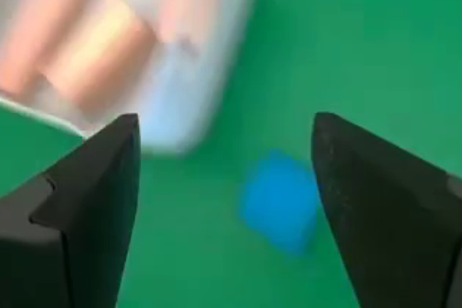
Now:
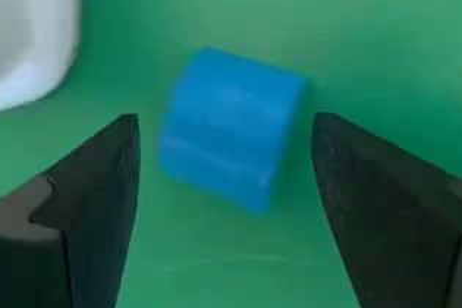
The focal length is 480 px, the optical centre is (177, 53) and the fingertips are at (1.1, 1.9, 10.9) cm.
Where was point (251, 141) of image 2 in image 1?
[293, 207]
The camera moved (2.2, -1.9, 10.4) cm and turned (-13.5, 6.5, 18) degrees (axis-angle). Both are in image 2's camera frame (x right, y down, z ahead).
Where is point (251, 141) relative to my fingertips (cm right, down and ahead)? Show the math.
In image 1: (293, 207)
Lens distortion: small
Without the rotation = (293, 207) rotated by (13.5, -6.5, -18) degrees = (256, 57)
Shift in y = 57 − 141 = -84 px
Pixels from centre = 57 − 53 = 4 px
Depth = (focal length × move down − pixels from centre × move ahead) / shift = (480 × (-1.9) − 4 × 10.4) / (-84) = (-912 − 41.6) / (-84) = -953.6 / (-84) = 11.4 cm
Right of the camera = (x − centre x) × depth / focal length = (251 − 177) × 11.4 / 480 = 1.8 cm
Down from the camera = (y − centre y) × depth / focal length = (141 − 53) × 11.4 / 480 = 2.1 cm
From the fingertips = (right, down, depth) − fingertips = (1.8, 2.1, 11.4) − (1.1, 1.9, 10.9) = (0.7, 0.2, 0.5) cm
Would closing now pinch that exact spot? yes
